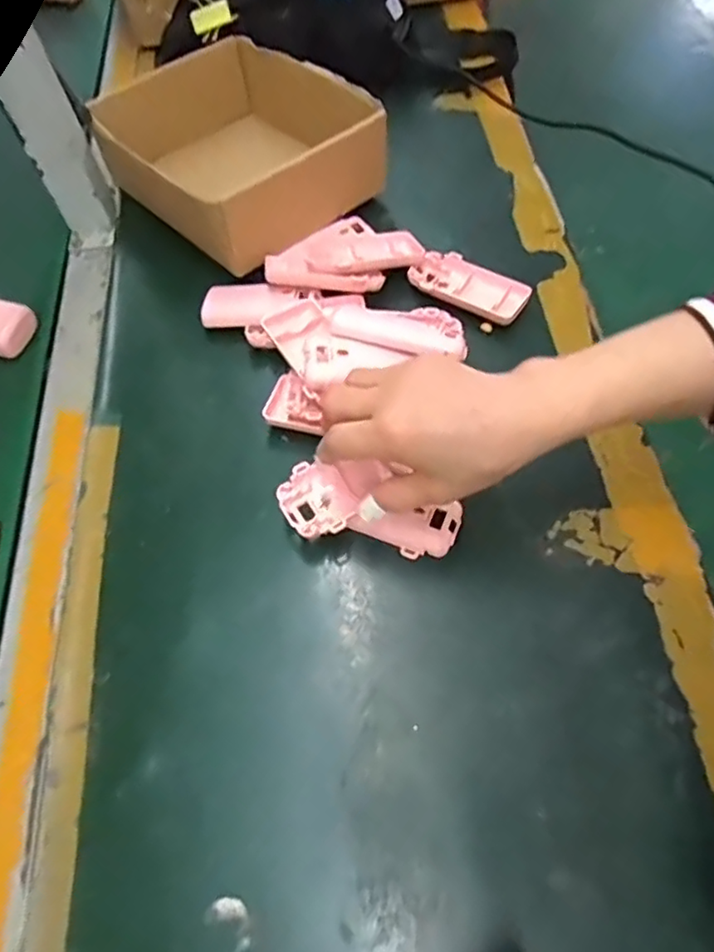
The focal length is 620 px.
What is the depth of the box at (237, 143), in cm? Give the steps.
Edge pixels: (151, 213), (360, 88)
Real span ~ 21.9 cm
Apparent span = sqrt((360 - 151)**2 + (213 - 88)**2) = 244 px
Distance from the camera = focal length * real span / apparent span = 620 * 21.9 / 244 = 55.6 cm
